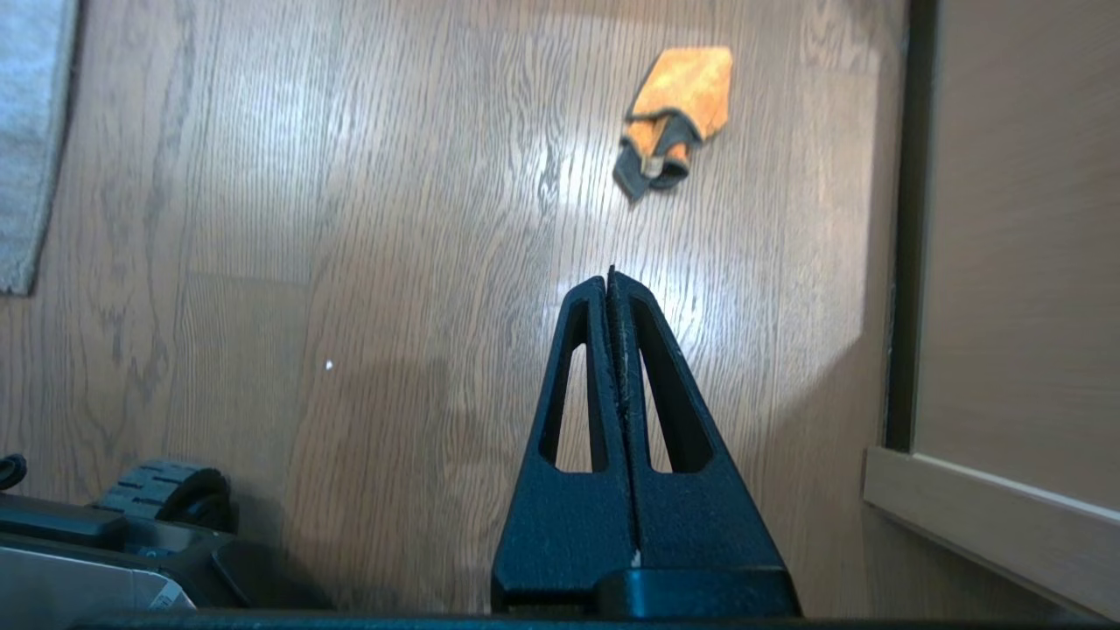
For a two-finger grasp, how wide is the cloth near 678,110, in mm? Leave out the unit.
94
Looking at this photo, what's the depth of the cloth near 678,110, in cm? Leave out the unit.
59.5
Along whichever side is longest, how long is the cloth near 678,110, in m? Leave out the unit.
0.198
